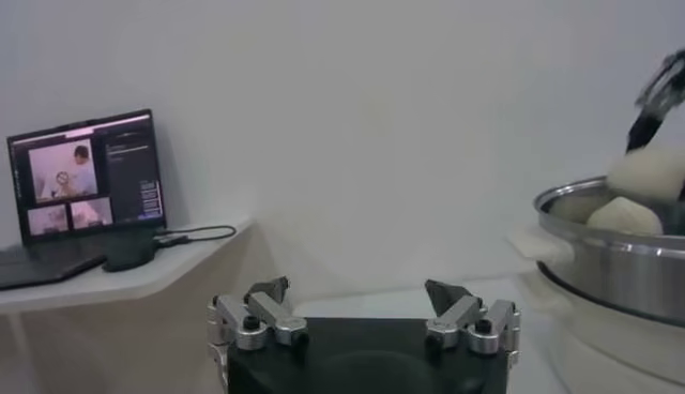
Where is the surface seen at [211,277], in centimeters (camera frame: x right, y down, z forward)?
(-28.2, 16.1, 75.8)

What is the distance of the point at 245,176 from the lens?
72.2 centimetres

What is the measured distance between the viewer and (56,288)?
45.8 cm

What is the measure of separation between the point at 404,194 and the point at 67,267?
56.1 centimetres

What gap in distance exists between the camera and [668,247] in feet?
0.88

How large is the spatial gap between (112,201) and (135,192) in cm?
5.5

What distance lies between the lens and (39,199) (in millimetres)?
755

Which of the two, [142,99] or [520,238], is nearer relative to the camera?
[520,238]

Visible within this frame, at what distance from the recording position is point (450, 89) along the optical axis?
0.66 metres

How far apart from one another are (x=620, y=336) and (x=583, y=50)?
0.53 m

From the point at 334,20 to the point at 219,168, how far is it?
36.7 centimetres

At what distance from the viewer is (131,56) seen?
28.39 inches

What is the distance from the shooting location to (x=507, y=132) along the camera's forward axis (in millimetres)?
654

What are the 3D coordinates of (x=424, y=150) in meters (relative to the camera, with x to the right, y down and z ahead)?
(0.156, -0.100, 0.674)

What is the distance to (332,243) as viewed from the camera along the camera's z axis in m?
0.72

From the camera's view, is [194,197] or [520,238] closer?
[520,238]

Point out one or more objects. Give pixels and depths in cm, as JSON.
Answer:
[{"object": "laptop screen", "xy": [85, 172], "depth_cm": 73.9}, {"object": "steamer", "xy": [626, 268], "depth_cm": 29.4}]

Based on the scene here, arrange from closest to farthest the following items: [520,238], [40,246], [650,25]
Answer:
[520,238] → [650,25] → [40,246]
